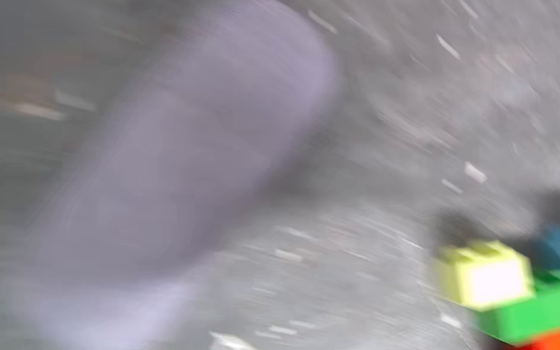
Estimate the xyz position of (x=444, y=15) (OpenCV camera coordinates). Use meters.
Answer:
(0.094, -0.085, 0.218)

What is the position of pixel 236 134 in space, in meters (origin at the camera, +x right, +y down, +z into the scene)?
(-0.016, -0.015, 0.170)

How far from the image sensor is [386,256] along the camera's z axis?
200mm

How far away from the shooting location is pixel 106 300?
0.163 meters

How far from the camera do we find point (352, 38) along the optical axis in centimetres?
21.5

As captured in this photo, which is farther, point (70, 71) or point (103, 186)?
point (70, 71)

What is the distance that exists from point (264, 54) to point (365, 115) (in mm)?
63

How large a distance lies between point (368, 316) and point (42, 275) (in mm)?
137

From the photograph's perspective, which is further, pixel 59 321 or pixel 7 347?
pixel 7 347

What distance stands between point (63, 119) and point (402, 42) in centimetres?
16.9

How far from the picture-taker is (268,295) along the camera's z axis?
0.645 feet

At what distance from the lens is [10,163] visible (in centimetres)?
20.5

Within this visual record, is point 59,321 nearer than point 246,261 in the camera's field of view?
Yes

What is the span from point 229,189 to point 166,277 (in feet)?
0.130

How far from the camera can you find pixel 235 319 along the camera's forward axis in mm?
195

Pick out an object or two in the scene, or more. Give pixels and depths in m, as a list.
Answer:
- longer green brick (551, 311): 0.165 m
- lilac oblong case (178, 173): 0.166 m

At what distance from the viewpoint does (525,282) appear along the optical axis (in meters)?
0.168

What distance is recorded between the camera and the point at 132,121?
0.171 meters
